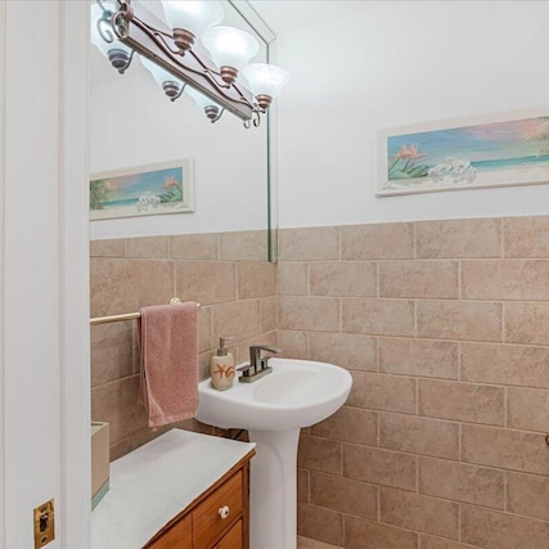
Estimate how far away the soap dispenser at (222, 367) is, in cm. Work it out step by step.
Edges: (223, 336), (222, 391)
Actual size ≈ 20.3 cm
Apparent size = √((223 − 222)² + (391 − 336)²) = 55 px
Focal length ≈ 370 px
Distance = focal length × actual size ÷ apparent size = 370 × 20.3 ÷ 55 = 136.6 cm
